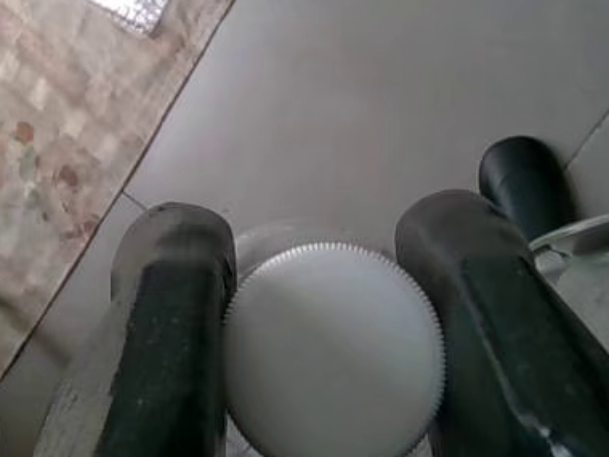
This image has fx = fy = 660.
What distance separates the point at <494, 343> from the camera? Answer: Roughly 65 mm.
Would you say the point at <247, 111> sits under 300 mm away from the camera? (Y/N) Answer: N.
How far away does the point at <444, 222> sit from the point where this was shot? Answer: Roughly 86 mm.
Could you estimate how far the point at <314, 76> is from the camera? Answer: Roughly 619 mm.
